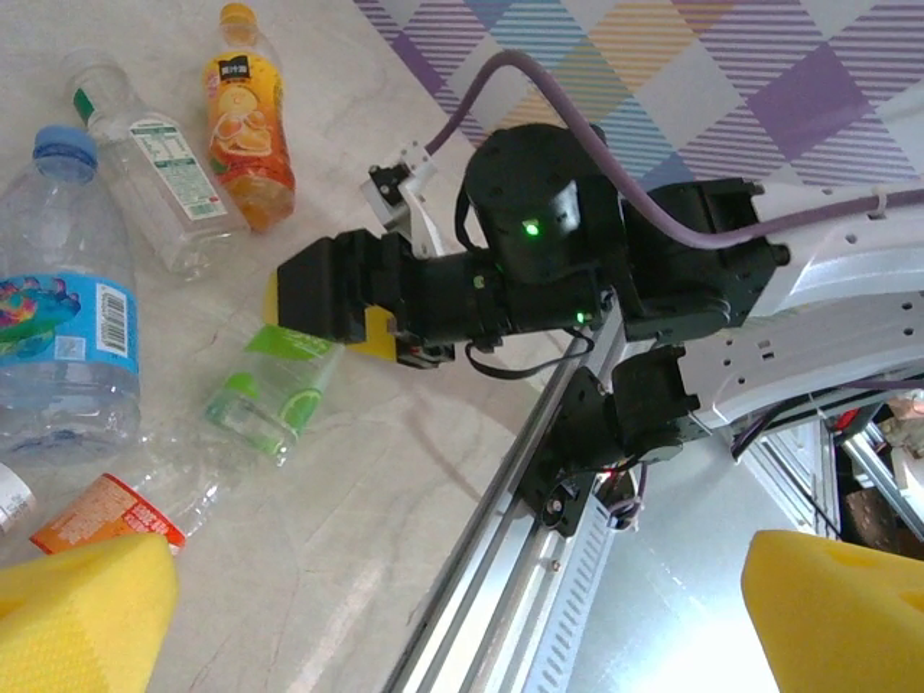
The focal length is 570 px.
### How far forward until the jaws are level with the orange-labelled bottle at (241, 78)?
A) 23.9 inches B) 15.9 inches C) 10.6 inches D) 7.1 inches
B)

### How far do I shift left or right to line up with the white-capped plastic bottle at (171, 198)?
A) left: 6.8 inches B) right: 6.8 inches
A)

### Which way should the end effector shift to line up with the orange-labelled bottle at (241, 78), left or right?
A) right B) left
B)

